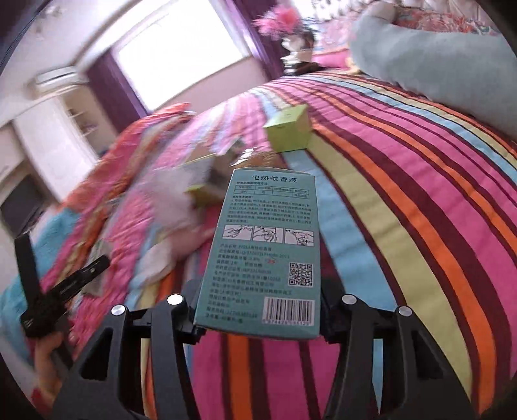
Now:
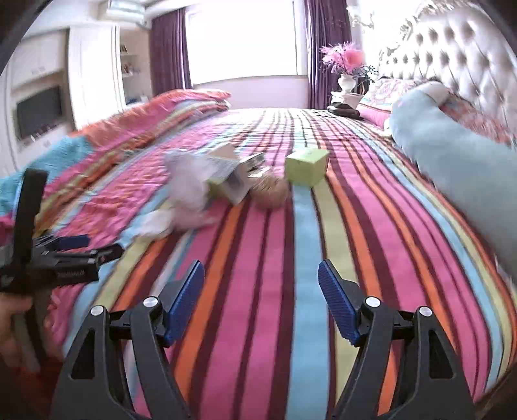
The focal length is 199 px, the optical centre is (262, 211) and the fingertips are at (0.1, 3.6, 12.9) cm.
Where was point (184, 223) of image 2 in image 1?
[184, 247]
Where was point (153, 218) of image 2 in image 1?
[153, 256]
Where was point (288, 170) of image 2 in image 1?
[273, 141]
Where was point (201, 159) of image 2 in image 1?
[175, 171]
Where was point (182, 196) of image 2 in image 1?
[169, 218]
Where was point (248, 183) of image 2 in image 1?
[233, 172]
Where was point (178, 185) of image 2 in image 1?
[162, 208]
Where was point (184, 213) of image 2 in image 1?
[179, 236]
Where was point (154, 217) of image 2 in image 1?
[153, 254]
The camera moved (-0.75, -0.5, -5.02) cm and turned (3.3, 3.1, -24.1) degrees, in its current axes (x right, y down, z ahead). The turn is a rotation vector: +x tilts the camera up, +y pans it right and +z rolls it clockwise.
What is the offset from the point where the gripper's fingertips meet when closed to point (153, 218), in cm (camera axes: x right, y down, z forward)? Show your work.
Same point in image 1: (153, 256)
Lens distortion: too large to triangulate
Estimated depth ≈ 27.9 cm
Right of the camera ≈ -17.1 cm
Down from the camera ≈ 1.1 cm
Offset = (right, down, depth) − fingertips = (-17.1, 1.1, 27.9) − (0.1, 3.6, 12.9) = (-17.2, -2.5, 15.0) cm
Would closing now pinch that exact spot? no
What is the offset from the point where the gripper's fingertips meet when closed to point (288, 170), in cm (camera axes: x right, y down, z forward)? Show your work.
Same point in image 1: (273, 141)
Lens distortion: small
With the camera's turn undone = (273, 141) rotated by (-3.3, -3.1, 24.1) degrees = (287, 162)
Parallax in y = 162 − 170 = -8 px, too small to triangulate
Estimated depth ≈ 35.2 cm
Right of the camera ≈ 4.8 cm
Down from the camera ≈ -7.5 cm
Offset = (right, down, depth) − fingertips = (4.8, -7.5, 35.2) − (0.1, 3.6, 12.9) = (4.7, -11.1, 22.3) cm
Would closing now pinch that exact spot? no
